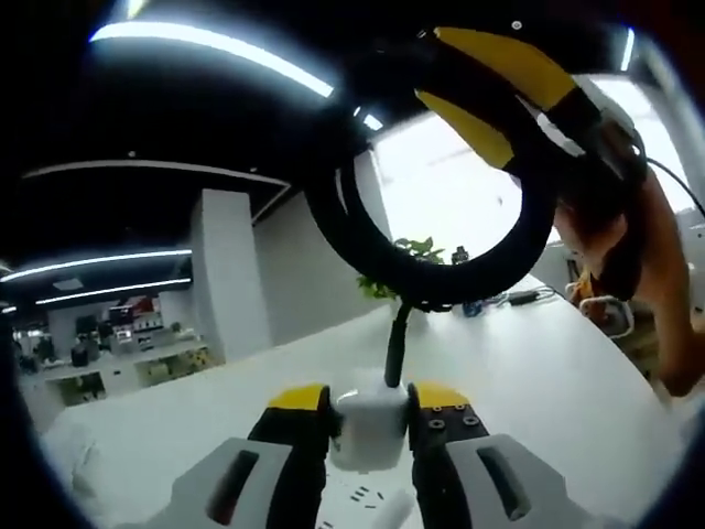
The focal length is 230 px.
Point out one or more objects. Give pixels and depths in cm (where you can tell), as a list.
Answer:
- white desk (518, 375): 27.9 cm
- white power strip (367, 499)
- white charger block (369, 432): 8.9 cm
- potted plant (379, 289)

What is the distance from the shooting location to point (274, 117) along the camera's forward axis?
6.314 ft

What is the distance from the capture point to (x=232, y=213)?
2.829 m

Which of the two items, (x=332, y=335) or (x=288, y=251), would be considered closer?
(x=332, y=335)

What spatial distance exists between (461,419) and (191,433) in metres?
0.424

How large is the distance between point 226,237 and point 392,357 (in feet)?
10.730

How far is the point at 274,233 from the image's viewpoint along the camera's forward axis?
3.298 meters

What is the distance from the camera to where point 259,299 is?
2.990m

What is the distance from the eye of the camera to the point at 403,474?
6.34 inches

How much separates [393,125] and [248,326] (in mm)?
3107

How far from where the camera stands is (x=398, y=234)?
8.062ft

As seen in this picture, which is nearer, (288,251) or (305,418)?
(305,418)

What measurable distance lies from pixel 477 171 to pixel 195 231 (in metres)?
3.601

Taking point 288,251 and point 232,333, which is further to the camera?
point 288,251

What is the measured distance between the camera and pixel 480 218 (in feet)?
6.580

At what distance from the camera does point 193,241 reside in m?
2.696

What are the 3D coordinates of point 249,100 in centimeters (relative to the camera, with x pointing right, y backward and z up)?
(-111.3, -158.6, 173.3)

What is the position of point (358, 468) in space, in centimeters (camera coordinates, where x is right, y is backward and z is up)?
(-0.2, -9.4, -10.2)
